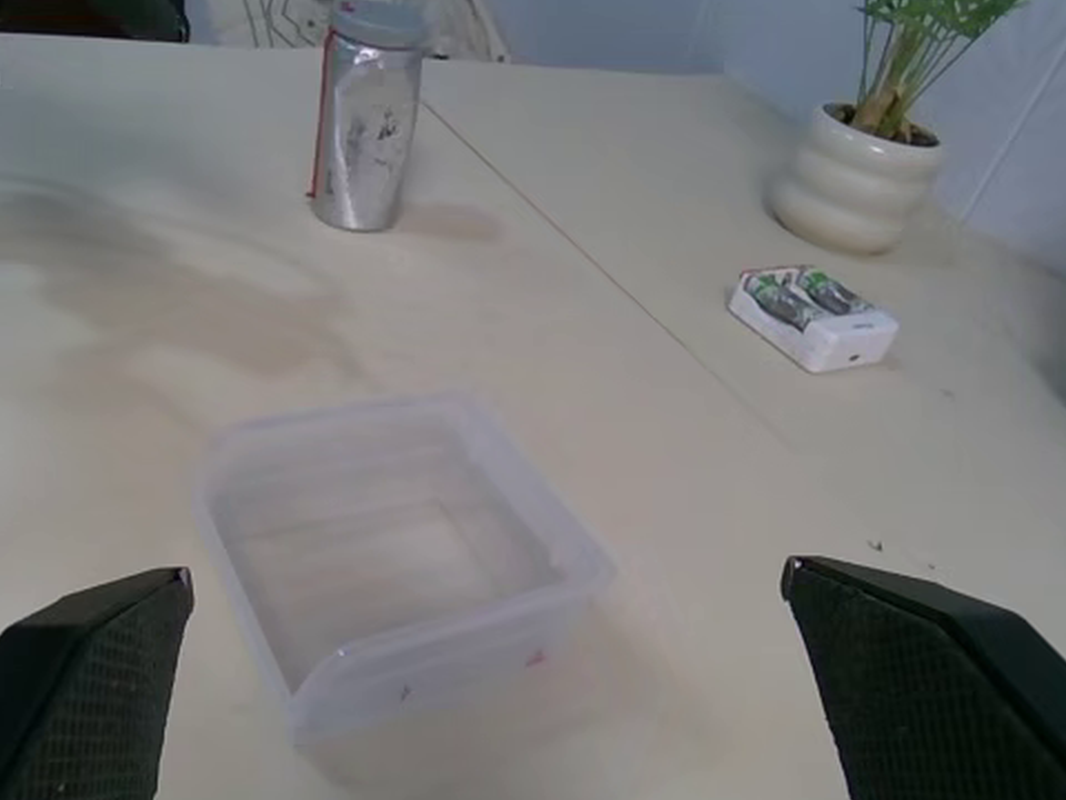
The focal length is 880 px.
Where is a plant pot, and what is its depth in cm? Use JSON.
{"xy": [851, 176], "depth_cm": 61.1}
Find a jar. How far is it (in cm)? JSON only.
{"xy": [363, 121], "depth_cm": 47.5}
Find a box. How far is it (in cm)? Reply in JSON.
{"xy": [396, 563], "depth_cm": 32.3}
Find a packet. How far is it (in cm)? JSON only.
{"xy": [811, 318], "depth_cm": 50.8}
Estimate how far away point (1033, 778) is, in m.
0.064
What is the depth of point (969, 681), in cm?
7.1
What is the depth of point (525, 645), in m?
0.292
